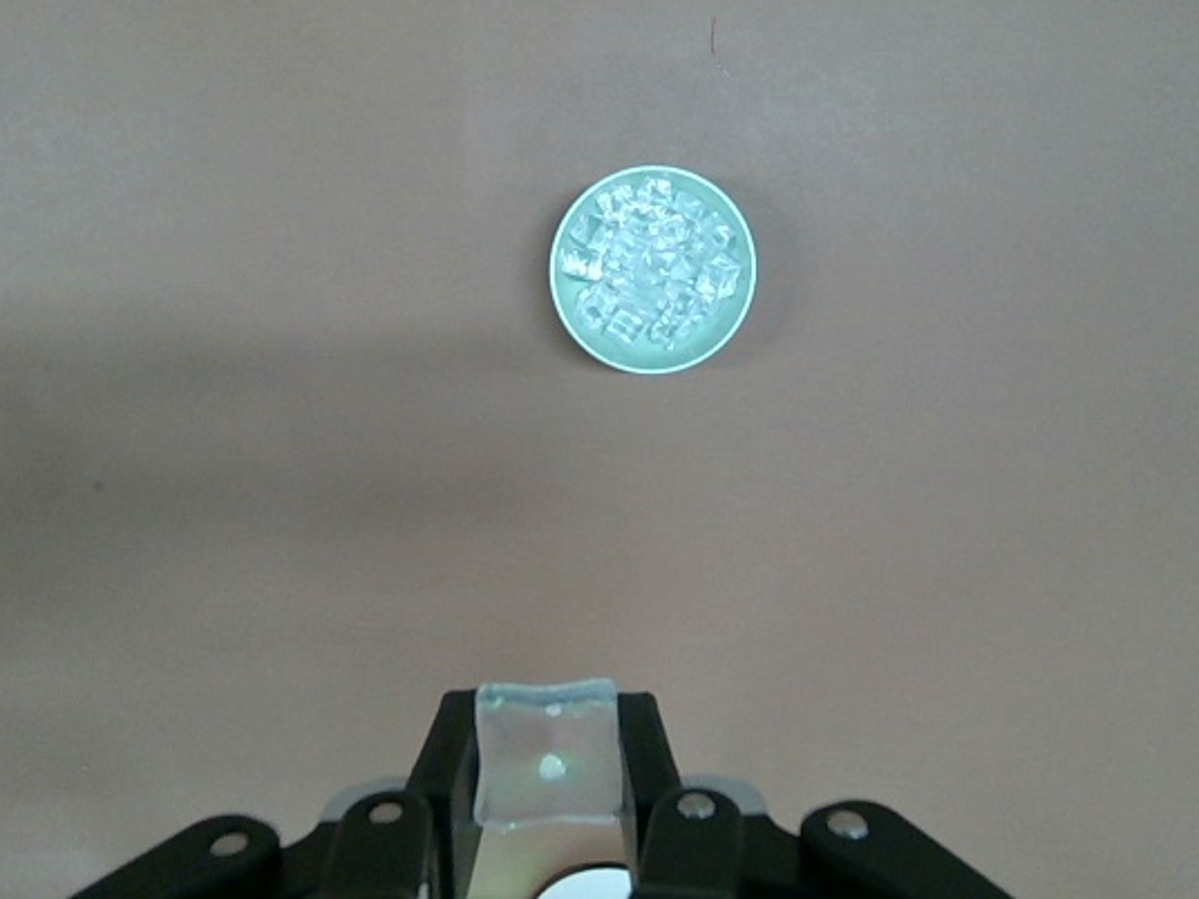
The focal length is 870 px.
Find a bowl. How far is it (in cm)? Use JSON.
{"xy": [652, 260], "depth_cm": 58.4}
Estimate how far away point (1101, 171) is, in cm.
60.3
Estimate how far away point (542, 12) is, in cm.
57.4
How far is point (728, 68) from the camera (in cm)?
58.4
